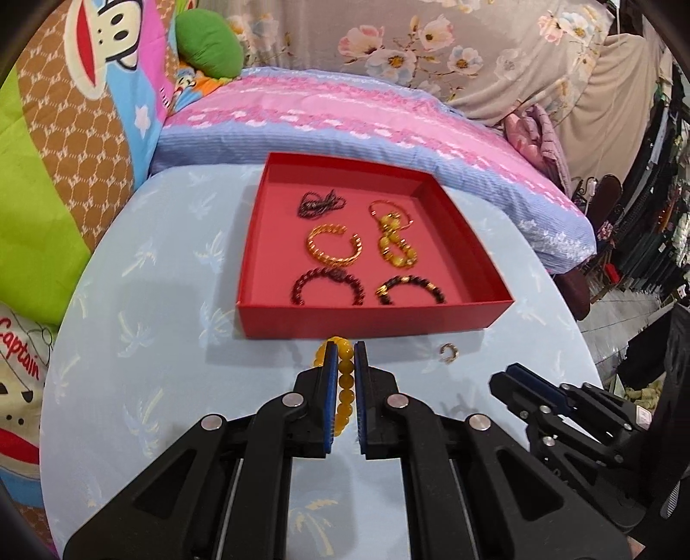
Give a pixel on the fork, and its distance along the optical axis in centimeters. Not in frame
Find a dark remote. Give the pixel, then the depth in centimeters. Can't see any dark remote
